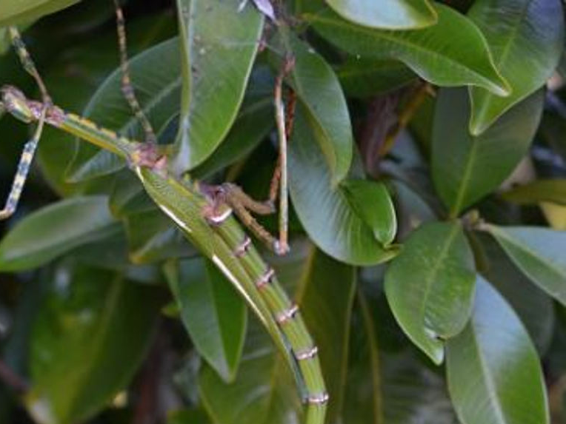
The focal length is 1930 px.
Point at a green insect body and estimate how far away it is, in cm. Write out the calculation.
Location: (206, 237)
Endpoints: (12, 28), (323, 422)
Apparent size = sqrt((323 - 12)**2 + (422 - 28)**2) = 502 px
Physical size ~ 14.0 cm
Distance = focal length * physical size / apparent size = 1930 * 14.0 / 502 = 53.8 cm
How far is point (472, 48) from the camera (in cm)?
49.3
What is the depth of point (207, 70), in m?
0.485
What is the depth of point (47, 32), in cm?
69.8
